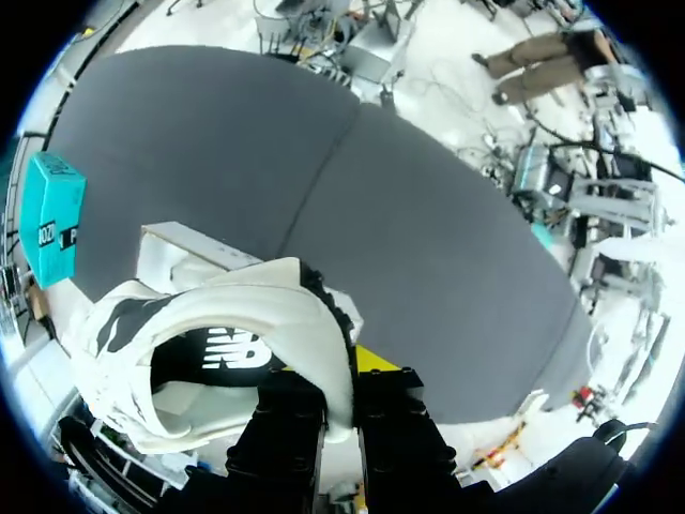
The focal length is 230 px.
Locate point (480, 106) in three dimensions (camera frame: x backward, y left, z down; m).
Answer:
(-1.099, -0.973, -1.112)

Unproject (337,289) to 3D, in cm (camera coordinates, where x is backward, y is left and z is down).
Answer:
(-41.2, 1.0, 4.9)

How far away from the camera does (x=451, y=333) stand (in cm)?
48.1

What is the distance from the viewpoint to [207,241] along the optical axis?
0.33 m

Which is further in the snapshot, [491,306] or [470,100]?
[470,100]

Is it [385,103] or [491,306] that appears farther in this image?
[385,103]

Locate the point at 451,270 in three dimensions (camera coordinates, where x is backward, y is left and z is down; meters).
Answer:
(-0.444, -0.230, 0.016)

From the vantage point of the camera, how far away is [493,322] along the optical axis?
1.654 ft

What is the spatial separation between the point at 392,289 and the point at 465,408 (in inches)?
22.65

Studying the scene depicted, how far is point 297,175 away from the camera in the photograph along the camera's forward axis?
0.36 m

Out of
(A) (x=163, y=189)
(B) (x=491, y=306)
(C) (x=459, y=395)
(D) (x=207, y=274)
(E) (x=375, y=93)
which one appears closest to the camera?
(D) (x=207, y=274)

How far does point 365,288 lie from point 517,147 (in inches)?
69.51

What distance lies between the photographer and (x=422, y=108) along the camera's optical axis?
1059 mm

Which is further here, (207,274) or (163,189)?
(163,189)

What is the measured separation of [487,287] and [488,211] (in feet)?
0.60

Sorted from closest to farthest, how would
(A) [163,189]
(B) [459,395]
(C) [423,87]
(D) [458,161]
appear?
(A) [163,189] → (D) [458,161] → (B) [459,395] → (C) [423,87]

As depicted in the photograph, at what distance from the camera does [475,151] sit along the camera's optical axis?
117.0 cm

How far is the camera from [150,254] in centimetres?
28.4

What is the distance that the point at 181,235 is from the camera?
0.30 meters

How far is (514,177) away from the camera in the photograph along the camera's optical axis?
1.17m

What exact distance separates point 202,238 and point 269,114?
0.819 ft

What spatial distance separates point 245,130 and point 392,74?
1.00 metres

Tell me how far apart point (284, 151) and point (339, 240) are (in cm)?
18.6
